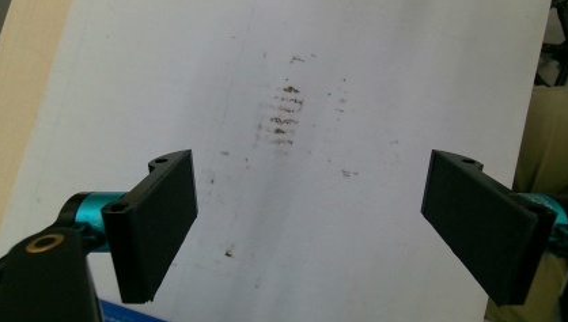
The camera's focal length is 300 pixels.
(1) what is distance of pixel (310, 283) to the camera
[meters]
Solution: 0.287
(2) What distance is pixel (15, 166) from the camera at? [meters]
Solution: 0.314
(3) How far off is pixel (222, 116) from whoever took this picture? [meters]
Solution: 0.305
(4) If I'm looking through this camera, how far away is pixel (393, 185)? [meters]
Solution: 0.291
